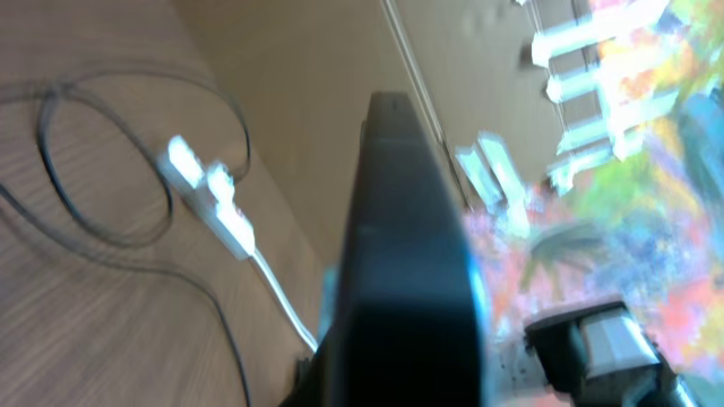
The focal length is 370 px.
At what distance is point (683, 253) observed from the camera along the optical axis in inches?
43.43

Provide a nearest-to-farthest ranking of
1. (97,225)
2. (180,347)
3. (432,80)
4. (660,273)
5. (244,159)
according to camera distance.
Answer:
(97,225) < (180,347) < (244,159) < (432,80) < (660,273)

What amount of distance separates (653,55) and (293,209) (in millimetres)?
971

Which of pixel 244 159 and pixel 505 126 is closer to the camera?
pixel 244 159

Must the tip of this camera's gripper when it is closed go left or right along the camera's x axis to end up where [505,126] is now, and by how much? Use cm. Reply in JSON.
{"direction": "right", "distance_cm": 36.0}

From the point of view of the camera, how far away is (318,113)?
89.4 centimetres

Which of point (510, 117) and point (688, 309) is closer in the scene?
point (510, 117)

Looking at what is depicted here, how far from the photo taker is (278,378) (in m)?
0.061

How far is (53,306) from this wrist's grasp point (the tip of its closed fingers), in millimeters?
326

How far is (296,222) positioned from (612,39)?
2.933ft

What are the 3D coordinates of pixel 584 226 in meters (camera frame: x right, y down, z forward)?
(0.639, 0.063, 1.055)

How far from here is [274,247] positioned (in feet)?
2.541

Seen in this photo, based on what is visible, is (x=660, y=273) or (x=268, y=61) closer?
(x=268, y=61)

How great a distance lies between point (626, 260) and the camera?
110.6 centimetres

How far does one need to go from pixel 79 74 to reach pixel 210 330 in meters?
0.352

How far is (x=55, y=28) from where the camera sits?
1.416ft

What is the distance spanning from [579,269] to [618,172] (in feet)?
1.023

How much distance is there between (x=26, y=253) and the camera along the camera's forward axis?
29.3cm

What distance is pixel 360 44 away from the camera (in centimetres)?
84.2

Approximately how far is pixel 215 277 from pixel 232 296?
0.138ft

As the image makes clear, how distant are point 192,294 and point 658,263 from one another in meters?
1.299

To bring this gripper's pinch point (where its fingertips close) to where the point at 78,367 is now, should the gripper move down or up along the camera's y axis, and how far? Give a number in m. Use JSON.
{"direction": "down", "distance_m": 0.099}

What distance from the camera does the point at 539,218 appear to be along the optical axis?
3.405 feet

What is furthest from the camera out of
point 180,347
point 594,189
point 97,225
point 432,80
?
point 594,189

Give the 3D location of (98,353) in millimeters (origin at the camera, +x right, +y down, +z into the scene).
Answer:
(-230, 129, 317)

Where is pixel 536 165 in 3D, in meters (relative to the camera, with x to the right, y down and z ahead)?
(0.461, -0.104, 0.972)

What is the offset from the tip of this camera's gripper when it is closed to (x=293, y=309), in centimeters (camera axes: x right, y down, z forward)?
(-13.7, 17.4, 63.6)
